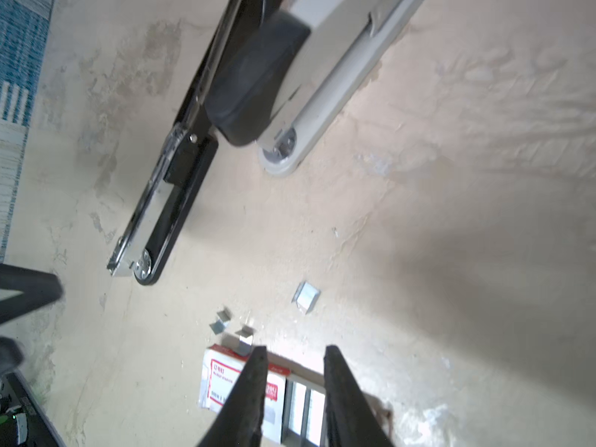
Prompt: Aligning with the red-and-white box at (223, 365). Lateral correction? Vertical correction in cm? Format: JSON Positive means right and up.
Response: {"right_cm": -5.0, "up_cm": -8.1}

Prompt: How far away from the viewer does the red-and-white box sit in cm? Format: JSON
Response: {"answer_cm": 18.1}

